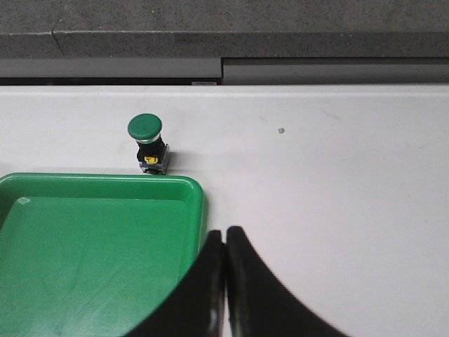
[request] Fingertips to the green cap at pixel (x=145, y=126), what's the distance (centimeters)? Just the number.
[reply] 29.2
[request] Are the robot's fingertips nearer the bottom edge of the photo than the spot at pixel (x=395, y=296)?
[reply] no
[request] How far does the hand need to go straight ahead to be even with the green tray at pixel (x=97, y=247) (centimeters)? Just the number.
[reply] 22.5
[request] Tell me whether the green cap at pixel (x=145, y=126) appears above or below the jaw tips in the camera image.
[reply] above
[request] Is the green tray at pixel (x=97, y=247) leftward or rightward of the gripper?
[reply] left
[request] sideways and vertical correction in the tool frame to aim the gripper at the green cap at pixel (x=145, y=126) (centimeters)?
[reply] 9.1 to the left, 2.8 down
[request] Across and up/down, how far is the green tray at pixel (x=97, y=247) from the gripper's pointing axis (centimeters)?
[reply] 14.2 to the left, 15.3 down
